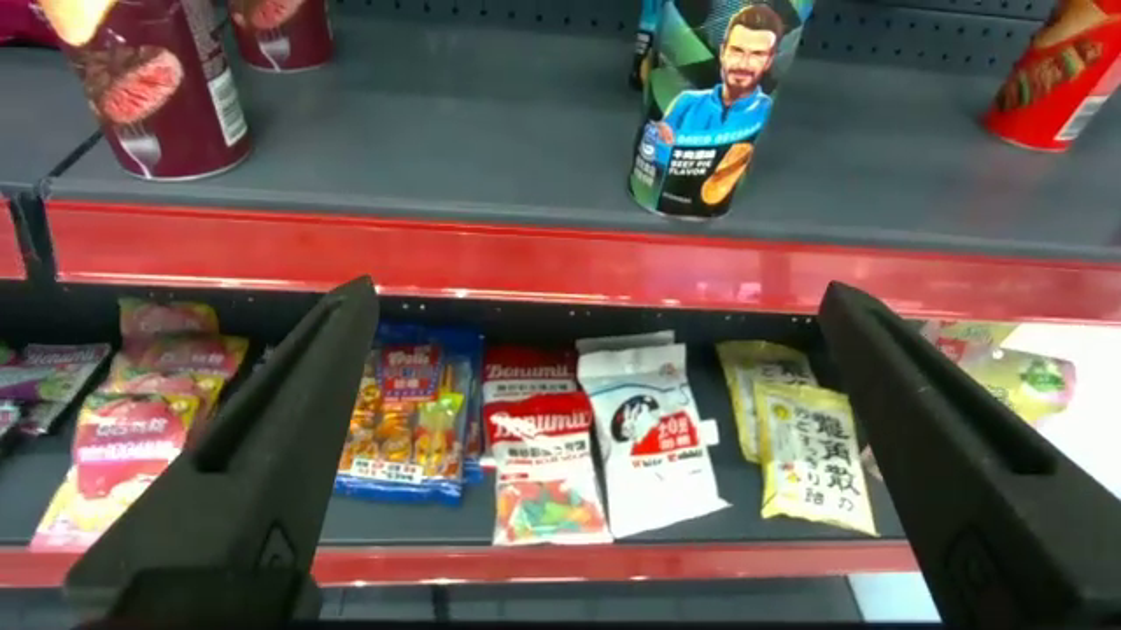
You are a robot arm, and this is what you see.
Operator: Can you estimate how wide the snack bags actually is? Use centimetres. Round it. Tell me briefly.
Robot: 10cm wide.
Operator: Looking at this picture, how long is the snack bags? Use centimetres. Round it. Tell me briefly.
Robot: 16cm or so.
